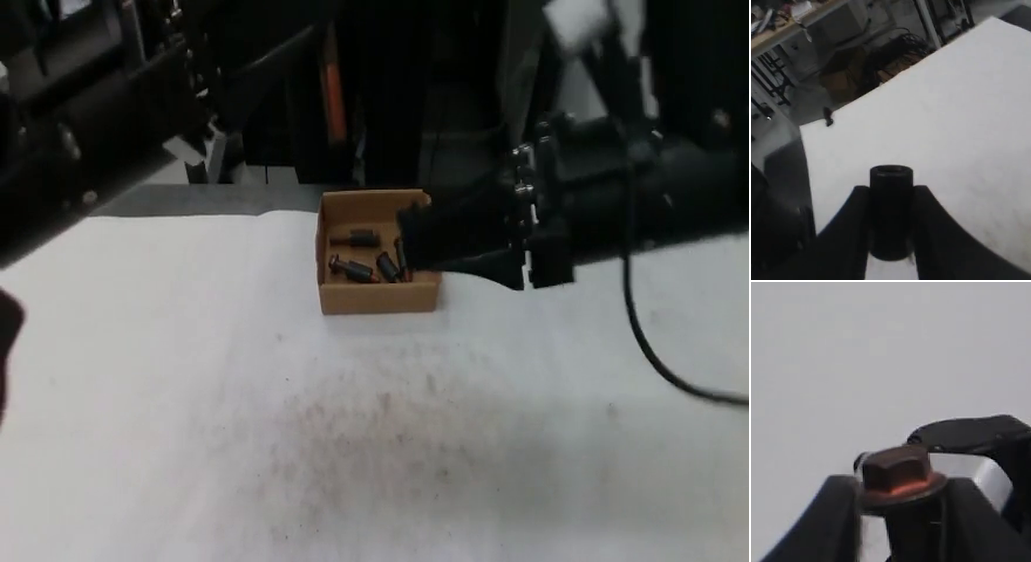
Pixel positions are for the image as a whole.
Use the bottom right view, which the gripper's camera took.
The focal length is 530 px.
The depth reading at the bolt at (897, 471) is 11.4 cm.
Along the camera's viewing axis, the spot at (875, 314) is 66.3 cm out.
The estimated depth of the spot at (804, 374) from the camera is 71.7 cm.
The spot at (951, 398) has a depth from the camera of 65.4 cm.
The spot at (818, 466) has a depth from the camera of 74.0 cm.
